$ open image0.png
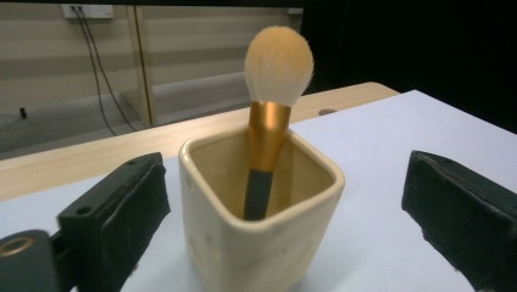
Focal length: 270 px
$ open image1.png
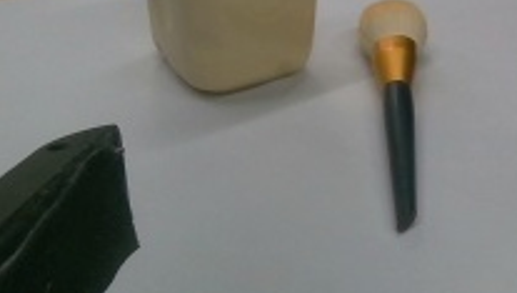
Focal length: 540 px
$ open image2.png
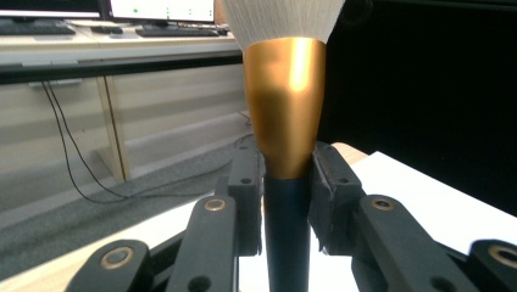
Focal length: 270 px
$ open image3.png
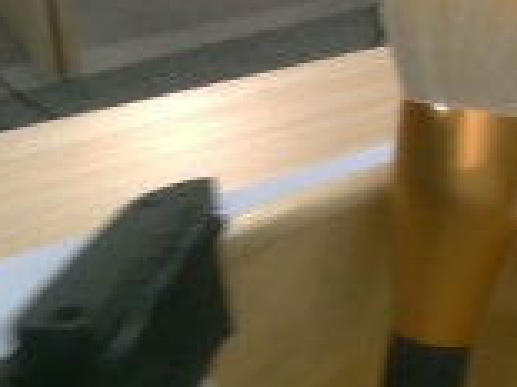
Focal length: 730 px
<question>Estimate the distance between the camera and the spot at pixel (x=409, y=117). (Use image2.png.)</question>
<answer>~110.6 cm</answer>
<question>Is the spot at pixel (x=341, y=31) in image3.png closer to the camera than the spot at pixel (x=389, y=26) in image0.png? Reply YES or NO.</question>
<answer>NO</answer>
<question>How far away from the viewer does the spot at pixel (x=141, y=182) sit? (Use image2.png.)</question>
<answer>~145.4 cm</answer>
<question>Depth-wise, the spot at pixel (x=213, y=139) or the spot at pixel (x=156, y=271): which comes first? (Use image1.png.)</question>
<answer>the spot at pixel (x=156, y=271)</answer>
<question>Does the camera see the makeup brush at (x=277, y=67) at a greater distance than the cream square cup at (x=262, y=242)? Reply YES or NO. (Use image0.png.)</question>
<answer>YES</answer>
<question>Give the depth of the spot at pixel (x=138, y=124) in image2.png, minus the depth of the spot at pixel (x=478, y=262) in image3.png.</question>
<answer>124.6 cm</answer>
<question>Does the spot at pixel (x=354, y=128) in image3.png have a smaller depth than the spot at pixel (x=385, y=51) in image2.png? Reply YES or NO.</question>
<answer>YES</answer>
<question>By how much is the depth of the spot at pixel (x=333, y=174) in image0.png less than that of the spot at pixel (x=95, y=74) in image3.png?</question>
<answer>140.3 cm</answer>
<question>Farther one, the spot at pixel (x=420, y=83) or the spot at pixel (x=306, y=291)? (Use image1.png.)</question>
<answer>the spot at pixel (x=420, y=83)</answer>
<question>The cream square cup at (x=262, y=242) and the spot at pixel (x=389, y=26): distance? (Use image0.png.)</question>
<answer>~129.3 cm</answer>
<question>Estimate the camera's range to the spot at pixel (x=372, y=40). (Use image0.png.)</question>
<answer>~122.4 cm</answer>
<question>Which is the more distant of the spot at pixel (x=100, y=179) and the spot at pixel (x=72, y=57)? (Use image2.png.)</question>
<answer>the spot at pixel (x=100, y=179)</answer>
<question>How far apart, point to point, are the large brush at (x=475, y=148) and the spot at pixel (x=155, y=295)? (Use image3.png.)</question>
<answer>~7.1 cm</answer>
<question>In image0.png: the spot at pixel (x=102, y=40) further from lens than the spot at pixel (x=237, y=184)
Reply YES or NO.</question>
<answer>YES</answer>
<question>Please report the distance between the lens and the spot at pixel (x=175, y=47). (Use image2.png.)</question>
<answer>~128.4 cm</answer>
